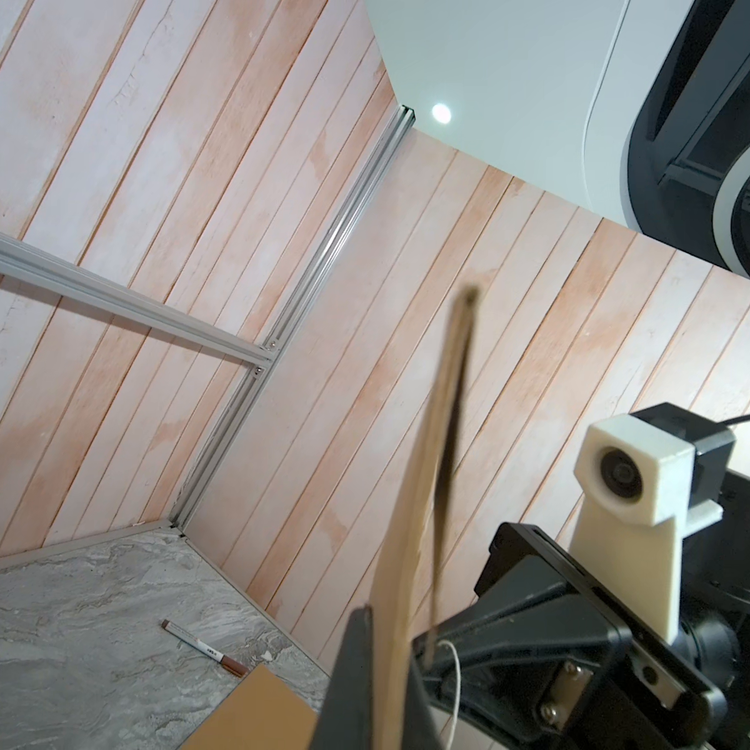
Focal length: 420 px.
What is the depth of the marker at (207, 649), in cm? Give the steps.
Physical size ≈ 14.0 cm
Edge pixels: (163, 620), (245, 674)
Size in the image = √((245 - 163)² + (674 - 620)²) = 98 px
Depth = focal length · physical size / size in the image = 420 · 14.0 / 98 = 60.0 cm
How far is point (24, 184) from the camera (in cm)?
42.2
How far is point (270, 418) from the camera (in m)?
0.886
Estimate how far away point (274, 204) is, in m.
0.725
